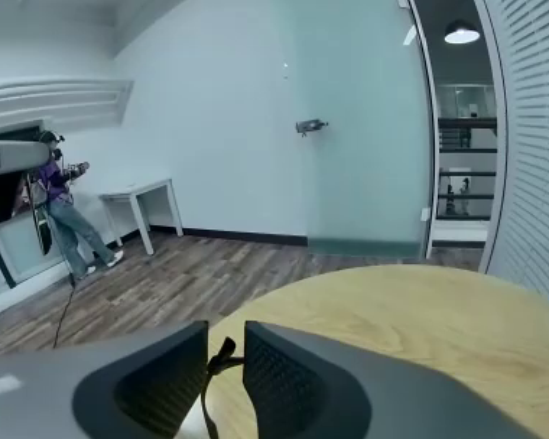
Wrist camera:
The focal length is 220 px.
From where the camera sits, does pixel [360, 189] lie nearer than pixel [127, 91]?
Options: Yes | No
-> Yes
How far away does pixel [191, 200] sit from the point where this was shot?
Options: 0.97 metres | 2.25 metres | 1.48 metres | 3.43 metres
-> 2.25 metres
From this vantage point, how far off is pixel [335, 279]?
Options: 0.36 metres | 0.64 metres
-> 0.36 metres
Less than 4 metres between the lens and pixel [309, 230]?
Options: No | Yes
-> Yes
